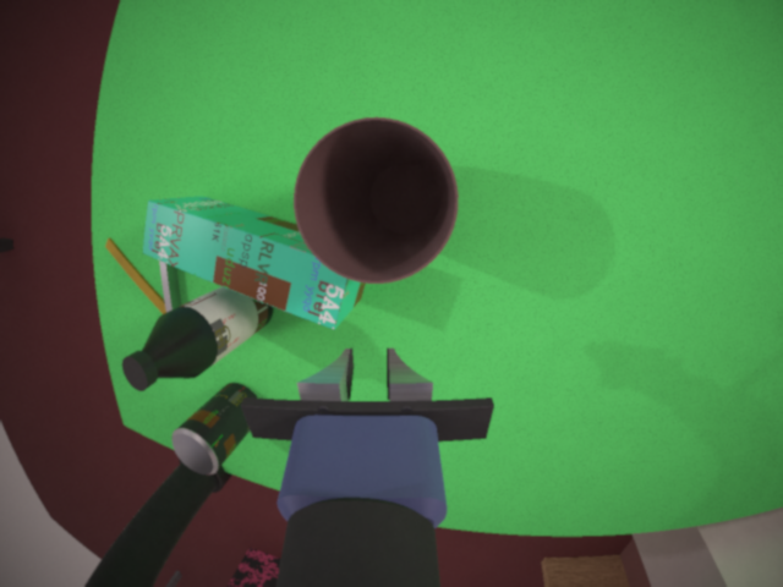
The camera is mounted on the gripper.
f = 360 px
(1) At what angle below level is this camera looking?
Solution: approximately 72°
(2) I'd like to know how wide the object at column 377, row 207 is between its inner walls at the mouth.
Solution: approximately 0.095m
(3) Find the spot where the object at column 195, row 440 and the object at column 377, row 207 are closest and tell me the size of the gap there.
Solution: approximately 0.258m
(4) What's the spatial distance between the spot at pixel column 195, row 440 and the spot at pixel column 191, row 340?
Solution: approximately 0.140m
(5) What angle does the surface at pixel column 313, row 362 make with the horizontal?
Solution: approximately 0°
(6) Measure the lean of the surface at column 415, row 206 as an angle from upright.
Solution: approximately 90°
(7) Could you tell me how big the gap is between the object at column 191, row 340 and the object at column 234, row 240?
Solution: approximately 0.020m
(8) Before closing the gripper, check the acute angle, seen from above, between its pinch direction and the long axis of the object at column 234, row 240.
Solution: approximately 17°
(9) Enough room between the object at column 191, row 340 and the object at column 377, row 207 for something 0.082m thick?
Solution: yes
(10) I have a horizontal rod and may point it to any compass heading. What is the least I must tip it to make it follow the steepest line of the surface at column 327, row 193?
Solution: approximately 86°
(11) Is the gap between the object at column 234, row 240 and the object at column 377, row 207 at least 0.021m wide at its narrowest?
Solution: no
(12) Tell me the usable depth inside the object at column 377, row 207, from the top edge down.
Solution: approximately 0.149m
